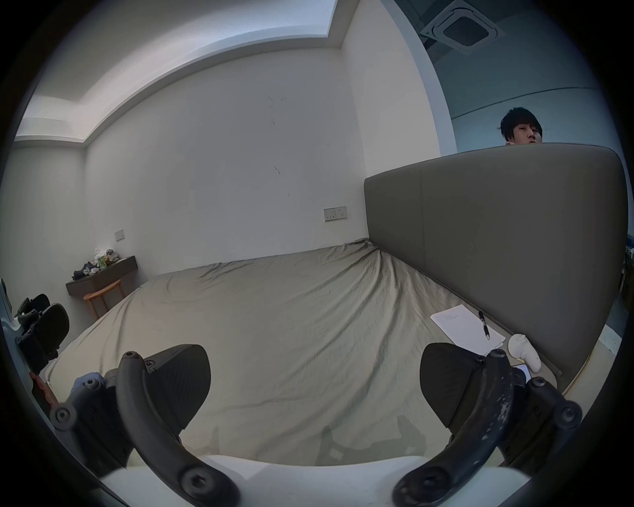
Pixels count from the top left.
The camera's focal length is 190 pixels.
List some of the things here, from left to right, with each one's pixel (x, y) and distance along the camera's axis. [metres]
1. white cloth: [314, 356], 0.452 m
2. white wall socket: [331, 214], 1.435 m
3. white paper sheet: [464, 328], 0.404 m

